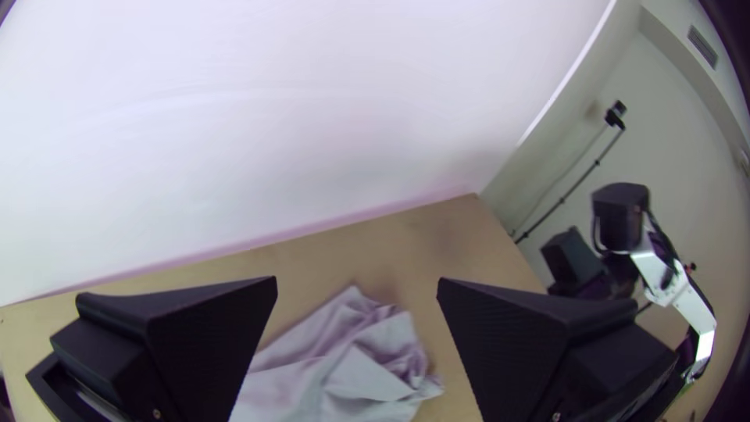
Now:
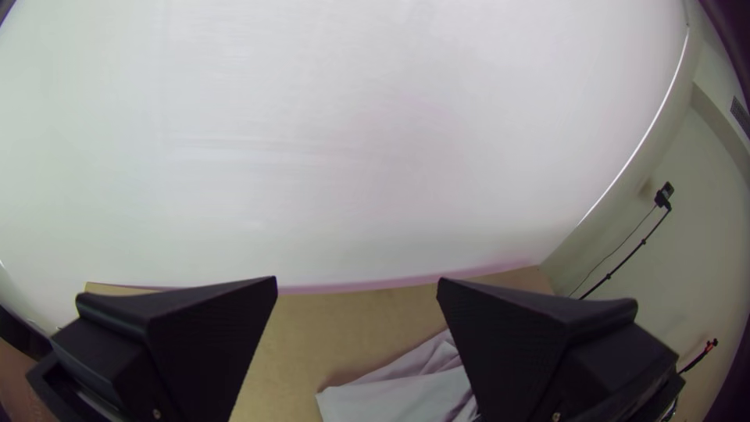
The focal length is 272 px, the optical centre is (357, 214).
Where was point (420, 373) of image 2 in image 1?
[312, 355]
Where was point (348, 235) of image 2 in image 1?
[172, 185]
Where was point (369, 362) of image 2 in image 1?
hidden
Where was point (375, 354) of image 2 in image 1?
hidden
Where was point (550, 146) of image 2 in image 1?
[449, 27]
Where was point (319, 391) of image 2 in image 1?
hidden
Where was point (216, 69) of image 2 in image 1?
out of view
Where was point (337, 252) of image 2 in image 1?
[174, 209]
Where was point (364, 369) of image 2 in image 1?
hidden
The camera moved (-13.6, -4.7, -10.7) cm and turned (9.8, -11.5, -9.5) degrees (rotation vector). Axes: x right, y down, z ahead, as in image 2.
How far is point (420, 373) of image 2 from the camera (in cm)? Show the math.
Same point in image 1: (312, 355)
Lens distortion: too large to triangulate
Estimated depth ≈ 40.4 cm
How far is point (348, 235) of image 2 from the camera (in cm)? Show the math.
Same point in image 1: (172, 185)
Lens distortion: too large to triangulate
Estimated depth ≈ 40.2 cm
